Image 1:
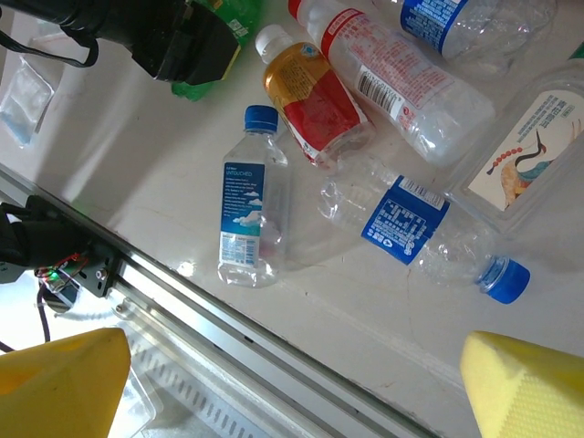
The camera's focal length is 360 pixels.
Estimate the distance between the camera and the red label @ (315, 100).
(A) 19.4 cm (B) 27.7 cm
B

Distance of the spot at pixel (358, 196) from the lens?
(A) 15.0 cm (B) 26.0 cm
B

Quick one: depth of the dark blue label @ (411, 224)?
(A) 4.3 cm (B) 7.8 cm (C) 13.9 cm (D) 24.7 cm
D

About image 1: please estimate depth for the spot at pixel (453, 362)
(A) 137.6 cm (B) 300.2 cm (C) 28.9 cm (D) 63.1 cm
C

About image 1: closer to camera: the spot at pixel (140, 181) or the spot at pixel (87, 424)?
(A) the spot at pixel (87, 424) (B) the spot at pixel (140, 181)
A

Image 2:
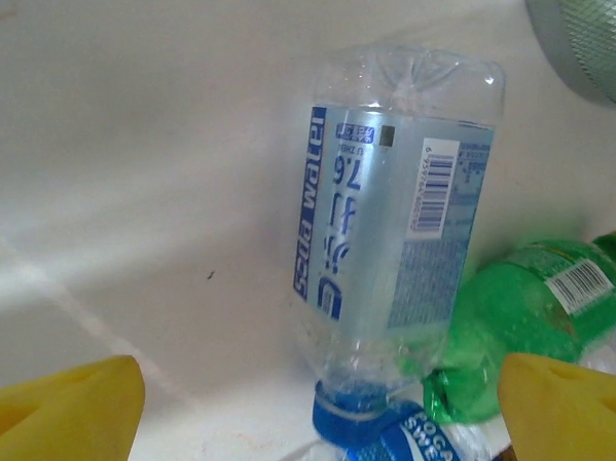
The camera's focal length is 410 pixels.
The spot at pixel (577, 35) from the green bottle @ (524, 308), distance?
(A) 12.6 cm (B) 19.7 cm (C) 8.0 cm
A

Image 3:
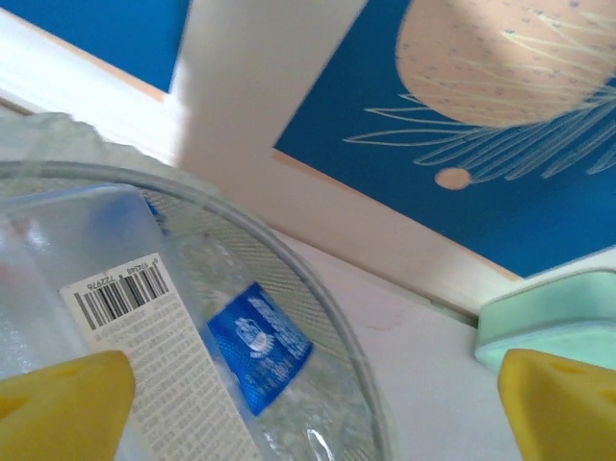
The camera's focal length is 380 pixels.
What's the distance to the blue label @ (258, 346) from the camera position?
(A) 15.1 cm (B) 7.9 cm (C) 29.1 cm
A

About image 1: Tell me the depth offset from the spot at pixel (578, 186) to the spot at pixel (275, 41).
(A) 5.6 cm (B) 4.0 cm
A

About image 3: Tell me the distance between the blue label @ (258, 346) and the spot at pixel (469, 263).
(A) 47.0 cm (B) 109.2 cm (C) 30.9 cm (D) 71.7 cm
A

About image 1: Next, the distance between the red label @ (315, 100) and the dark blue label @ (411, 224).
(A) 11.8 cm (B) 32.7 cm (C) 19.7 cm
A

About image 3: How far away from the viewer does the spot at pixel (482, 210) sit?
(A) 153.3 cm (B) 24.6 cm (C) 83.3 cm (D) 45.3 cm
D

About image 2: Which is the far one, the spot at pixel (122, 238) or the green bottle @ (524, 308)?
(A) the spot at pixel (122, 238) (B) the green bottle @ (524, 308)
B

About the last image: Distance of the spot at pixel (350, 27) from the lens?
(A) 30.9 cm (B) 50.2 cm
A

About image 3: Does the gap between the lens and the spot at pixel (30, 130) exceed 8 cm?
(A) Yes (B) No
A

